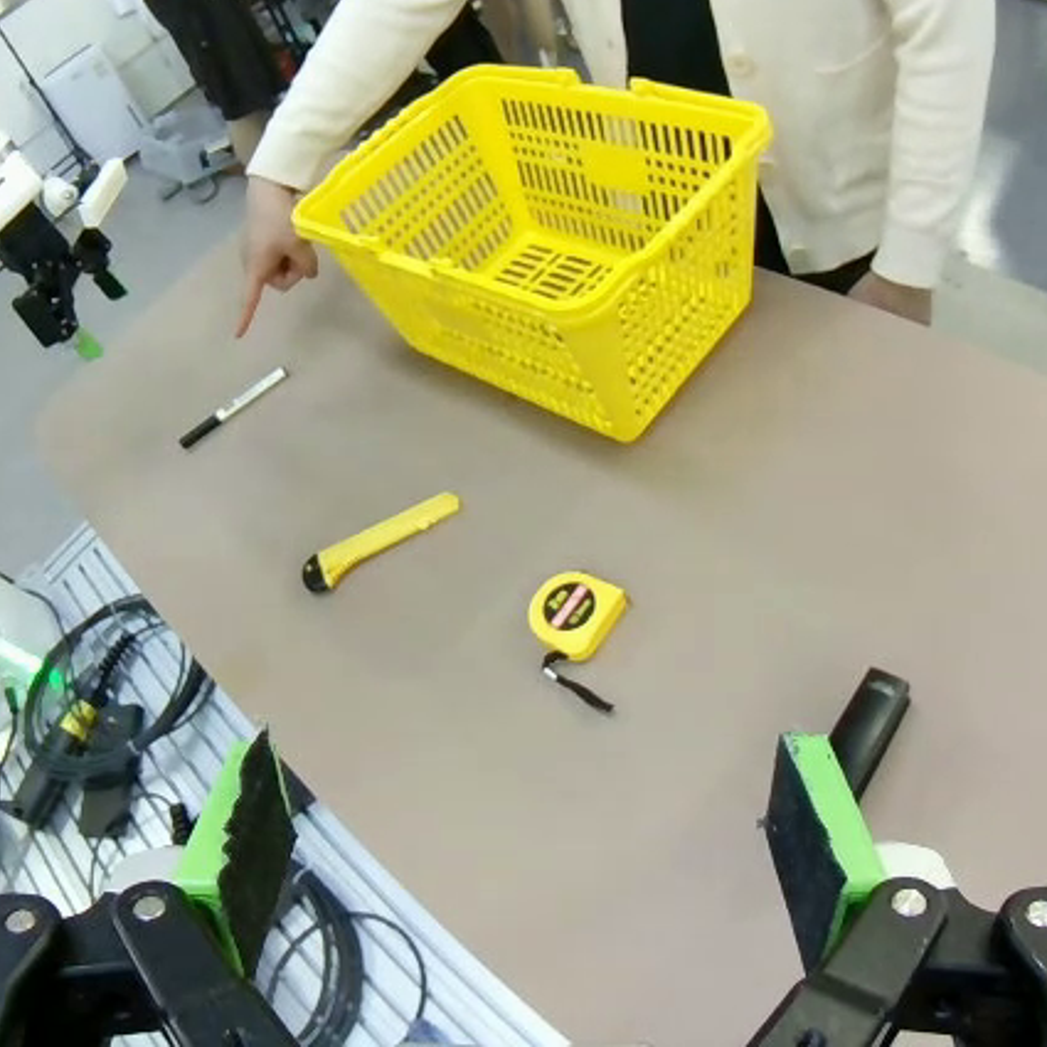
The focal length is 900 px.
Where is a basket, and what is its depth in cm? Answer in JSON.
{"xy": [557, 237], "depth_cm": 90.2}
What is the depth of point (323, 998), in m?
0.647
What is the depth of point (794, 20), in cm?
65.9
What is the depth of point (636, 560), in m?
0.655
